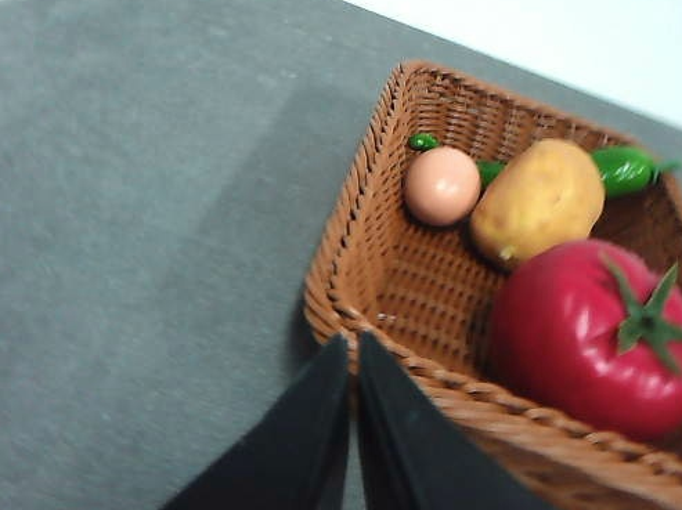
Which is the closer one to the gripper tips, the yellow-orange fruit at (540, 202) or the green vegetable at (627, 167)? the yellow-orange fruit
How far in front of the tool tip does the brown wicker basket at (365, 263) sit along the tool axis, ignoring sideways offset? approx. 0.146 metres
What is the remaining forward travel for the fingers to reach the glossy red tomato at (598, 333)? approx. 0.096 metres
How far would the fingers have to move in a straight line to touch the small pale pink fruit at (441, 184)? approx. 0.227 metres
Is the glossy red tomato at (598, 333) on the gripper's right or left side? right
how much left or right till im lined up with the brown wicker basket at (365, 263) 0.004 metres to the right
